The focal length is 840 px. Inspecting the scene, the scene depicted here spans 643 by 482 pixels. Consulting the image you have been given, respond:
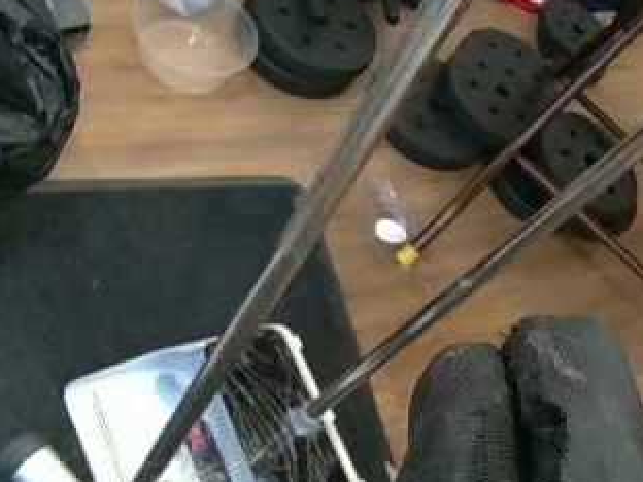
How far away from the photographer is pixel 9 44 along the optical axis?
0.842 metres

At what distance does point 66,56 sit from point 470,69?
2.274 feet

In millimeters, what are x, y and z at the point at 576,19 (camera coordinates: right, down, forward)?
(500, -436, 1570)

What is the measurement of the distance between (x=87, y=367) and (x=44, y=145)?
0.242m

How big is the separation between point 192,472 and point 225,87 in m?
0.537

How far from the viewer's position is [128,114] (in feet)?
3.614

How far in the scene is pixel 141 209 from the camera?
103.8 cm

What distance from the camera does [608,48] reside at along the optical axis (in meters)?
1.142

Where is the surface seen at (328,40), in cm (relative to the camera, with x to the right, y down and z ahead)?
(1.5, -29.4, 122.9)

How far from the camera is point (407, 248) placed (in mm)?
1162

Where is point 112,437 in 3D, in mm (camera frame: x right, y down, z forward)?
(-206, 199, 891)

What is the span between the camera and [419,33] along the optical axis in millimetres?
383

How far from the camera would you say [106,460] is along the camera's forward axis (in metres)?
0.880

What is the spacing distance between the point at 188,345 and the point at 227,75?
0.412 m

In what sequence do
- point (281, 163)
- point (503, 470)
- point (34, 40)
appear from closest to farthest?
point (503, 470)
point (34, 40)
point (281, 163)

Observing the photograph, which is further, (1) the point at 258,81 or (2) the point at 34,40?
(1) the point at 258,81

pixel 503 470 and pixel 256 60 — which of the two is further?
pixel 256 60

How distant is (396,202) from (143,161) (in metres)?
0.348

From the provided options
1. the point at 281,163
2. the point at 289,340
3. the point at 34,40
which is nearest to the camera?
the point at 34,40

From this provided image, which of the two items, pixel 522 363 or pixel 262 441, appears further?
pixel 262 441

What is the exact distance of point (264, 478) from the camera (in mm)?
882

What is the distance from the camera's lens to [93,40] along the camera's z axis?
3.718 ft
